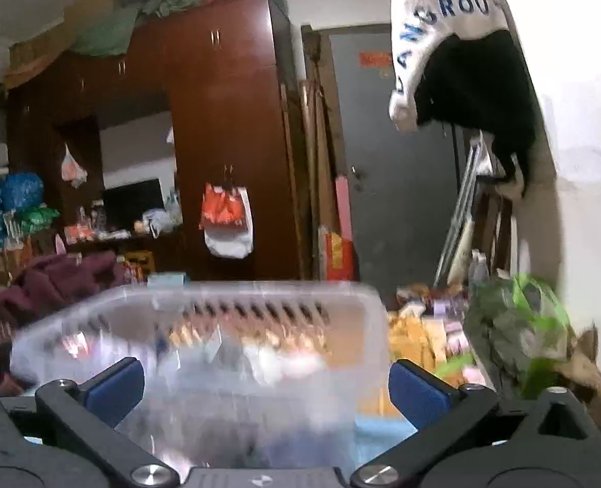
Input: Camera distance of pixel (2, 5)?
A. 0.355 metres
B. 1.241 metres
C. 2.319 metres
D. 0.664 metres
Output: C.
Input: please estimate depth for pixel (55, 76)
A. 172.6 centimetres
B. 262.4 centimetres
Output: B.
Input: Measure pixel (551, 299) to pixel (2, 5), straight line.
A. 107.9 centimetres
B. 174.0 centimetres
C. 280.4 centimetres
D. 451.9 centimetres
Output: D.
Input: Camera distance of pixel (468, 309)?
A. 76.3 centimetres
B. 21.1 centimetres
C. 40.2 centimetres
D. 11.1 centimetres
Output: A.
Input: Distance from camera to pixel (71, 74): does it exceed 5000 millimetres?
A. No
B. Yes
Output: A.
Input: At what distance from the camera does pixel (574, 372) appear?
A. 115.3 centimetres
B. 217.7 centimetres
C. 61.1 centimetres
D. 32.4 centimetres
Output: C.
